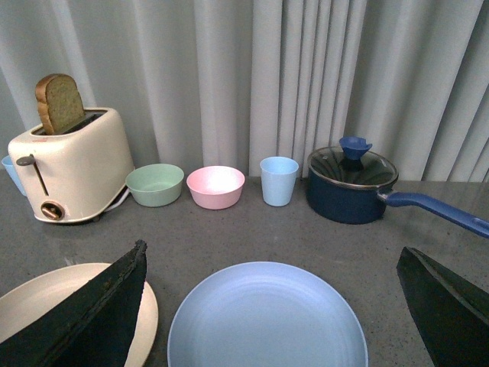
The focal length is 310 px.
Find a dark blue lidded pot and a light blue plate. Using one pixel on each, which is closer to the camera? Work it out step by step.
Dark blue lidded pot: at (351, 183), depth ≈ 52.6 cm
Light blue plate: at (268, 318), depth ≈ 38.8 cm
Depths: 38.8 < 52.6
Closer: light blue plate
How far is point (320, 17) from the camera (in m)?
0.54
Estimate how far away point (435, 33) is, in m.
0.57
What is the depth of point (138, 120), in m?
0.70
